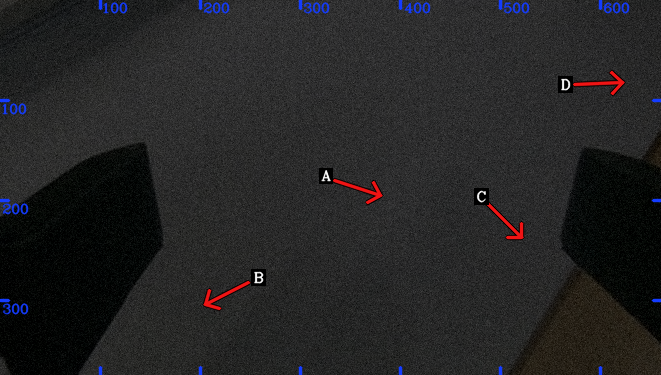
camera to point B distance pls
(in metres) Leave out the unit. 0.137
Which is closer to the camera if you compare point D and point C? point C
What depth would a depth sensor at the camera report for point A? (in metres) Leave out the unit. 0.156
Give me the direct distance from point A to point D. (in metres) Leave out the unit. 0.119
